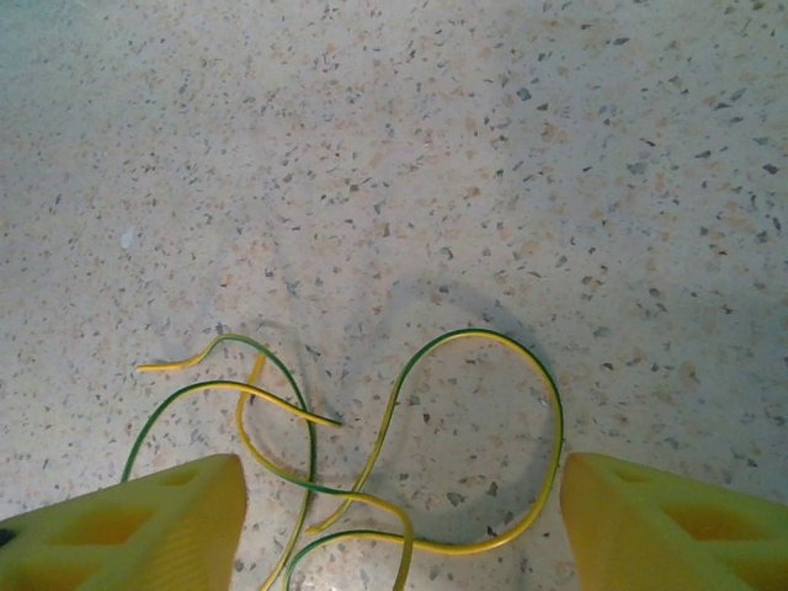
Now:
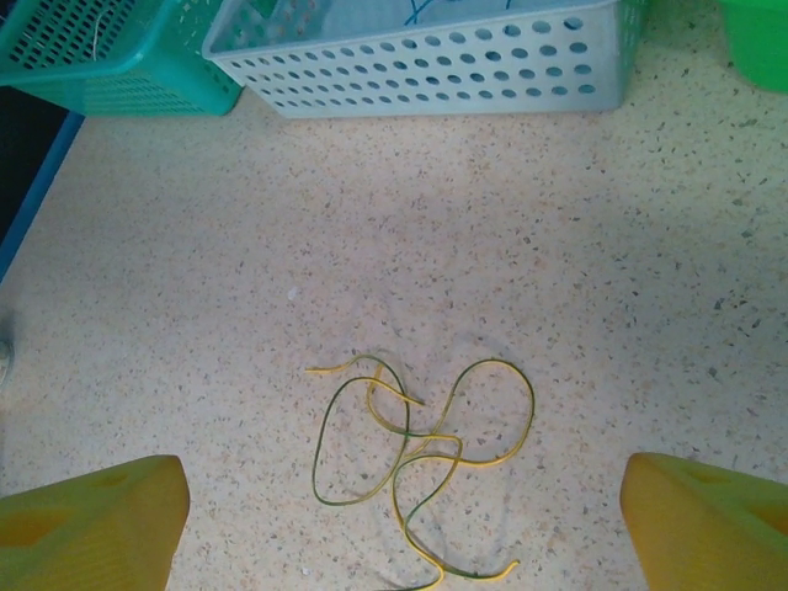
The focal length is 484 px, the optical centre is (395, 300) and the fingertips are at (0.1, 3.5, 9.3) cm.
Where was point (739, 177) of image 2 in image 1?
out of view
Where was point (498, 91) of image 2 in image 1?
out of view
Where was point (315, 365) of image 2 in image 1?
[160, 356]
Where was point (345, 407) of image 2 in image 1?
[206, 431]
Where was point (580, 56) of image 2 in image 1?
out of view
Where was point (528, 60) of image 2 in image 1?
out of view
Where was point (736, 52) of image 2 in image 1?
out of view
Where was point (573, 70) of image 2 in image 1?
out of view
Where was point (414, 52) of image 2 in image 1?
out of view
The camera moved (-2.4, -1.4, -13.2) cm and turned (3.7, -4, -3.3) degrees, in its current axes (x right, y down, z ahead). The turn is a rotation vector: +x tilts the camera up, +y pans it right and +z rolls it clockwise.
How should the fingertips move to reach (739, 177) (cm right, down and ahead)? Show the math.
Match in image 1: out of view, so can't triangulate
Depth by eye ≈ 23.1 cm
Right of the camera ≈ 16.6 cm
Down from the camera ≈ -5.9 cm
From the fingertips = (right, down, depth) − fingertips = (16.6, -5.9, 23.1) − (0.1, 3.5, 9.3) = (16.5, -9.4, 13.8) cm
Between the fingers? no
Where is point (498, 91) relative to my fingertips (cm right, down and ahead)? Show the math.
Match in image 1: out of view, so can't triangulate
Depth by eye ≈ 28.4 cm
Right of the camera = (x − centre x) × depth / focal length = (498 − 395) × 28.4 / 484 = 6.0 cm
Down from the camera = (y − centre y) × depth / focal length = (91 − 300) × 28.4 / 484 = -12.3 cm
From the fingertips = (right, down, depth) − fingertips = (6.0, -12.3, 28.4) − (0.1, 3.5, 9.3) = (5.9, -15.8, 19.1) cm
Between the fingers? no
